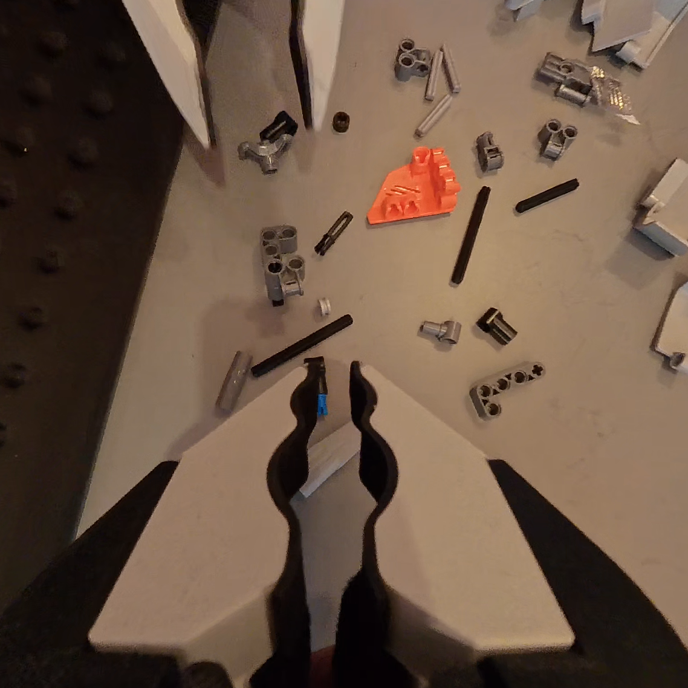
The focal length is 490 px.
The spot at pixel (614, 202) has a depth from the camera of 240 mm.
Seen from the camera, the spot at pixel (173, 649) lies at a depth of 57 mm.
Seen from the camera, the spot at pixel (681, 187) lies at a depth of 239 mm.
The image puts the spot at pixel (580, 665) at a depth of 56 mm.
From where the picture was taken, the spot at pixel (35, 72) is about 204 mm away.
From the viewpoint of this photo, the spot at pixel (551, 295) is 223 mm away.
